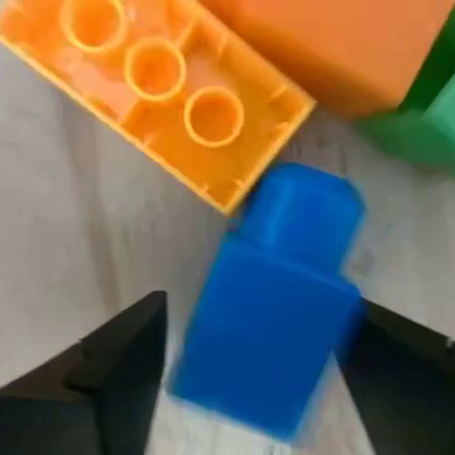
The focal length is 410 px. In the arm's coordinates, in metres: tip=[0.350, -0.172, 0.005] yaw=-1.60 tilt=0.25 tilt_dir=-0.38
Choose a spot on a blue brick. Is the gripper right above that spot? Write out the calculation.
Blue brick: at (268, 310)
Going straight down, the gripper lands at: (245, 303)
Gap right in the picture ≈ 0.000 m
Gap up in the picture ≈ 0.007 m
Picture right, in the arm's axes = (cos(yaw), sin(yaw)) = (cos(-1.60), sin(-1.60)) = (-0.029, -1.000)
Picture up, in the arm's axes = (-sin(yaw), cos(yaw)) = (1.000, -0.029)
Move = gap right × picture right + gap up × picture up = 0.000 × (-0.029, -1.000) + 0.007 × (1.000, -0.029) = (0.007, 0.000) m
New position = tip + move = (0.350, -0.172) + (0.007, 0.000) = (0.357, -0.172) m
Distance to move = √(0.007² + 0.000²) = 0.007 m
Lined up (within 0.02 m)? 0.007 < 0.02, so yes
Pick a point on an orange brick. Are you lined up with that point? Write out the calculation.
Orange brick: at (156, 89)
Going straight down, the gripper lands at: (245, 303)
Gap right in the picture ≈ -0.023 m
Gap up in the picture ≈ 0.051 m
Picture right, in the arm's axes = (cos(yaw), sin(yaw)) = (cos(-1.60), sin(-1.60)) = (-0.029, -1.000)
Picture up, in the arm's axes = (-sin(yaw), cos(yaw)) = (1.000, -0.029)
Move = gap right × picture right + gap up × picture up = -0.023 × (-0.029, -1.000) + 0.051 × (1.000, -0.029) = (0.052, 0.022) m
New position = tip + move = (0.350, -0.172) + (0.052, 0.022) = (0.402, -0.150) m
Distance to move = √(0.052² + 0.022²) = 0.056 m
Lined up (within 0.02 m)? 0.056 ≥ 0.02, so no
